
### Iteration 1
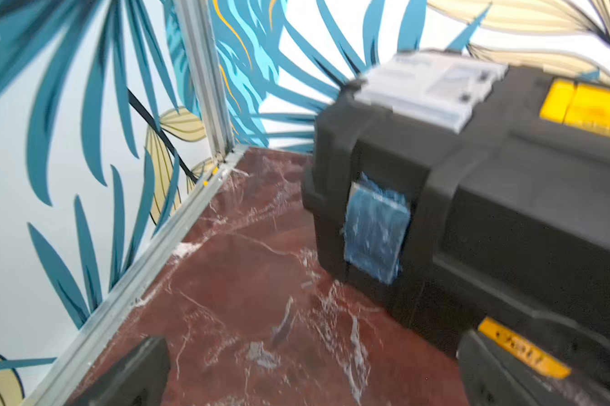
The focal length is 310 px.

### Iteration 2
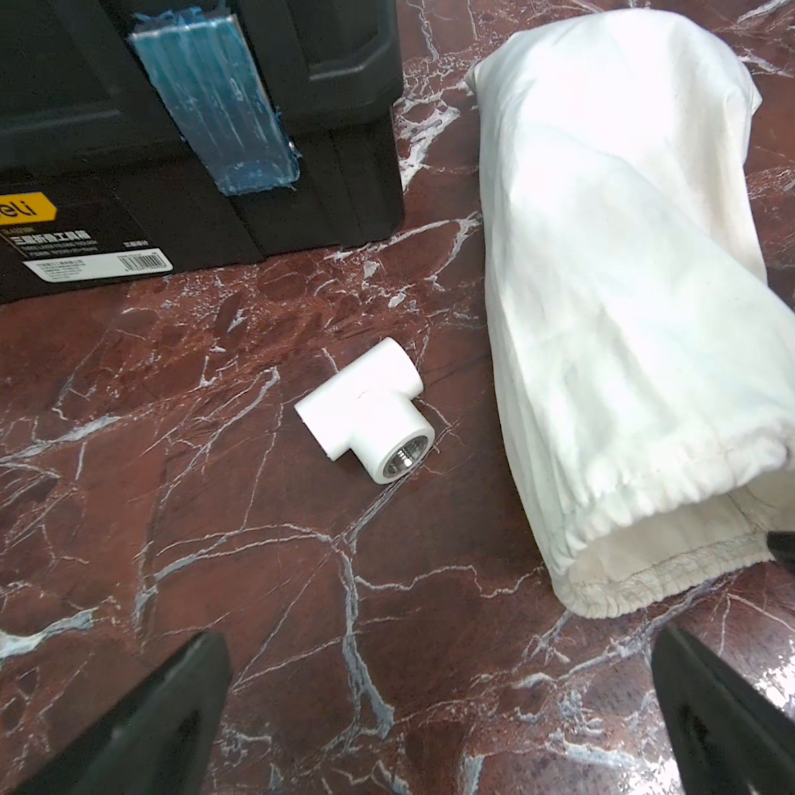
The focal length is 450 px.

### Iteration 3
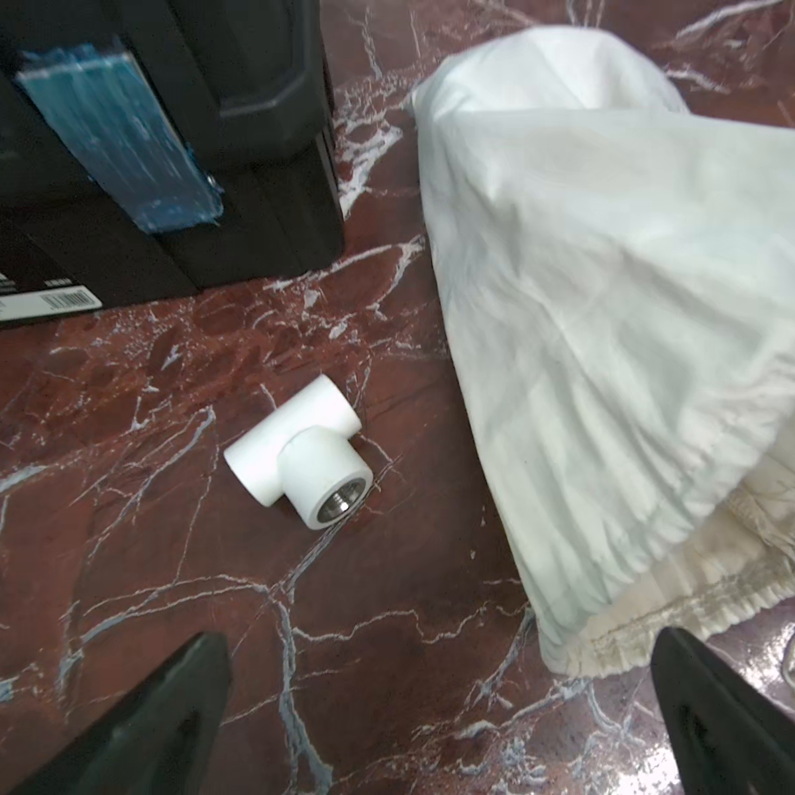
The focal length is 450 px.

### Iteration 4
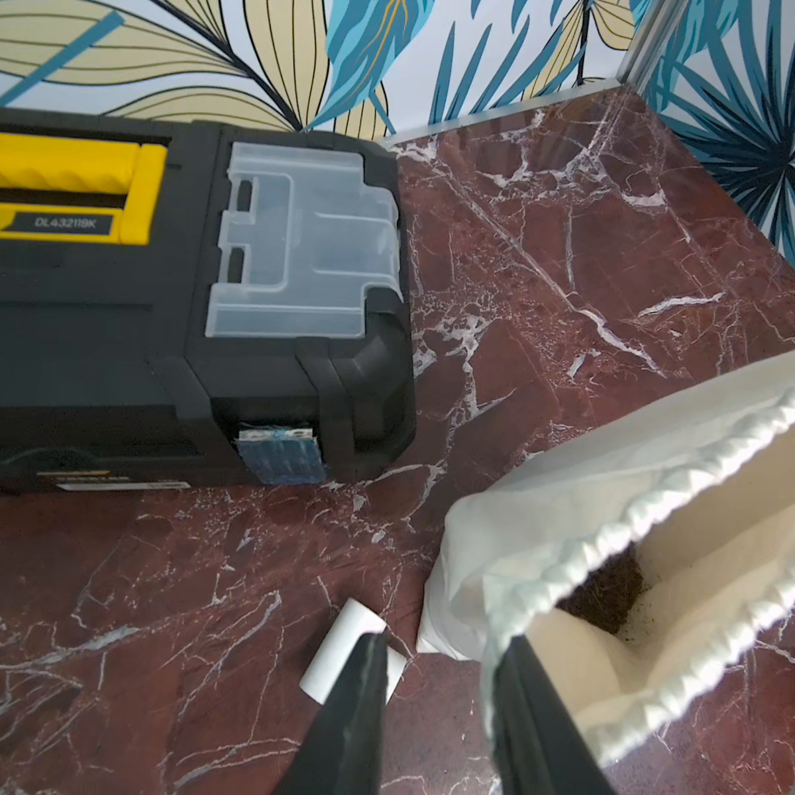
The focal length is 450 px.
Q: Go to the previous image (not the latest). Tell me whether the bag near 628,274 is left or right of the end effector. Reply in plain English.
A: My answer: right.
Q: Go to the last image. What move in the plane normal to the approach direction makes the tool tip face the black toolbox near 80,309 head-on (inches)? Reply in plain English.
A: Slide 7.0 in left and 1.0 in up.
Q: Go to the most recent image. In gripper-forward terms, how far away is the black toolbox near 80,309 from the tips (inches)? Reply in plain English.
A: 6.0 in.
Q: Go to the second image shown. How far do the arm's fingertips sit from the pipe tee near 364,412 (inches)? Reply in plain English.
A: 5.3 in, roughly.
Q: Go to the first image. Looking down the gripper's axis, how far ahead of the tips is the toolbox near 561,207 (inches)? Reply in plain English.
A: About 2.7 in along the axis.
